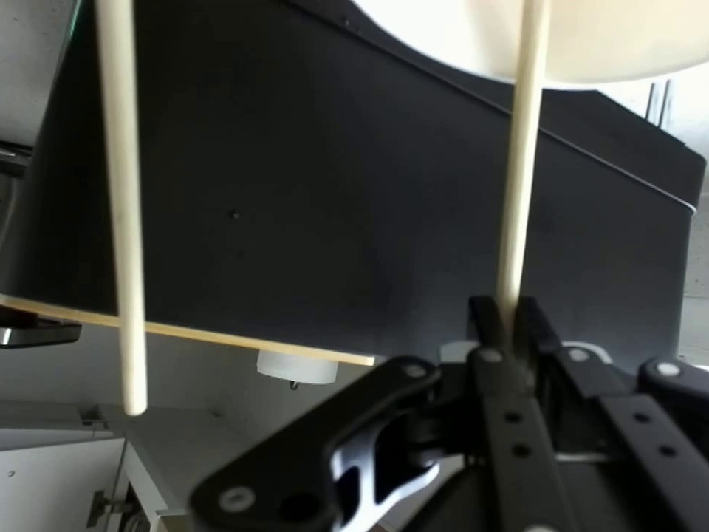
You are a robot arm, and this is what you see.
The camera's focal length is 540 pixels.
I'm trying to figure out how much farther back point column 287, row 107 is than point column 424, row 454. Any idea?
2.0 in
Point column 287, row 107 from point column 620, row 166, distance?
6.4 in
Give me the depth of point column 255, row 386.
56.0 in
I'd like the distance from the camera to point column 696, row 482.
2.9 in
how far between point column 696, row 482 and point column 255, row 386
55.4 in
